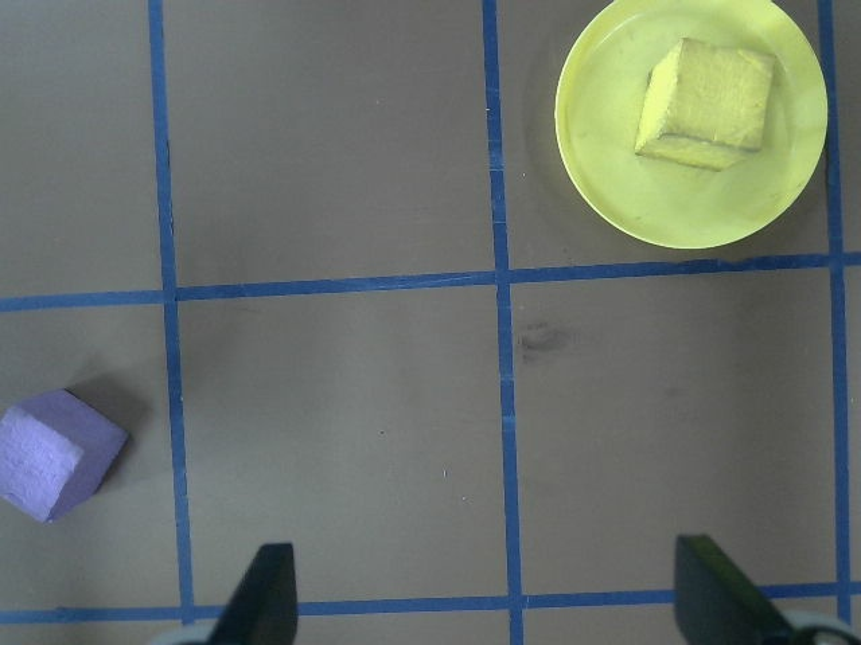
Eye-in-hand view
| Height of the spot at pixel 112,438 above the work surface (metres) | 0.019 |
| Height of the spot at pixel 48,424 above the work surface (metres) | 0.054 |
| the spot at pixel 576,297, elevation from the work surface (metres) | 0.000 |
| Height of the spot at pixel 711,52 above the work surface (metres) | 0.059 |
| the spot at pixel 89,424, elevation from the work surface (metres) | 0.024 |
